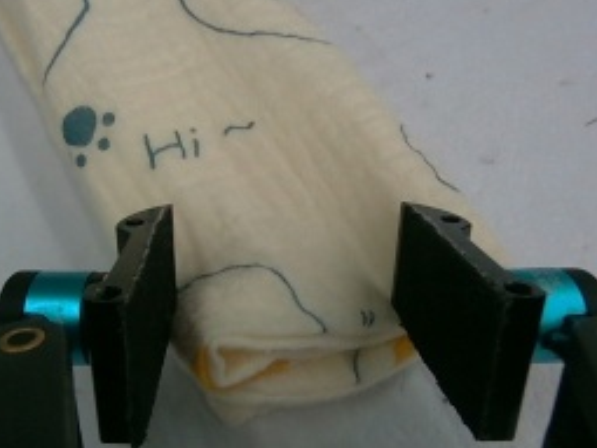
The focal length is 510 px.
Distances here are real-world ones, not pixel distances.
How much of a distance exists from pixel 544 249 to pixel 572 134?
38 millimetres

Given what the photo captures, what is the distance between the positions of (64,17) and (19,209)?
0.197 feet

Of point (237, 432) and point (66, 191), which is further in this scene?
point (66, 191)

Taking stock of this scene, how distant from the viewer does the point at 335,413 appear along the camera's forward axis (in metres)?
0.098

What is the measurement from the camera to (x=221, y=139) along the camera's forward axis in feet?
0.386

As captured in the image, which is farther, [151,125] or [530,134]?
[530,134]

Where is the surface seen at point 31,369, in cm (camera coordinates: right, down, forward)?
(-3.2, 1.7, 5.7)

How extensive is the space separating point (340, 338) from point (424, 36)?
109 millimetres

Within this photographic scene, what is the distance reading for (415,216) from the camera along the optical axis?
0.090 metres

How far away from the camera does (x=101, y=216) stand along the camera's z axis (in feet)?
0.341

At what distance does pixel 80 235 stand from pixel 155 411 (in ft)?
0.146

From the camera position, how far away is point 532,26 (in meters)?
0.166

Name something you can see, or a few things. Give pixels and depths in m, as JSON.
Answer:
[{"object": "cloth", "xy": [254, 181], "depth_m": 0.110}]

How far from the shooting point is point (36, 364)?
2.26 inches

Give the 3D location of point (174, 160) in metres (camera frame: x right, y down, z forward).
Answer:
(-0.028, -0.014, 0.110)

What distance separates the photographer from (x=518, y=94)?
0.496 ft

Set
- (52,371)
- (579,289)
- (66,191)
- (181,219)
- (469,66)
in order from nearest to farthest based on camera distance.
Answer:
1. (52,371)
2. (579,289)
3. (181,219)
4. (66,191)
5. (469,66)

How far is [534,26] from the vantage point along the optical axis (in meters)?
0.166
